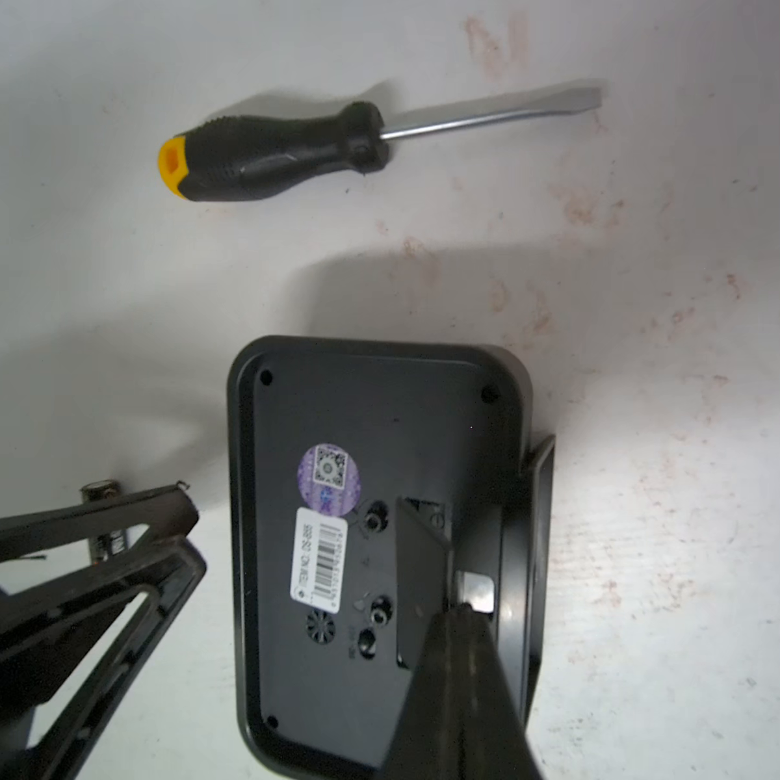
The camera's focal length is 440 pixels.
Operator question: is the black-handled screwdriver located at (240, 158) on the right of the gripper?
No.
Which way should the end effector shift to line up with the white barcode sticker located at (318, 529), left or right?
Left, as far as I can tell.
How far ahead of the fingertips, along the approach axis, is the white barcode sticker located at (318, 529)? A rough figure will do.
That'd be 5 cm.
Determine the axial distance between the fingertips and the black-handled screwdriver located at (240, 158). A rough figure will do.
11 cm more.
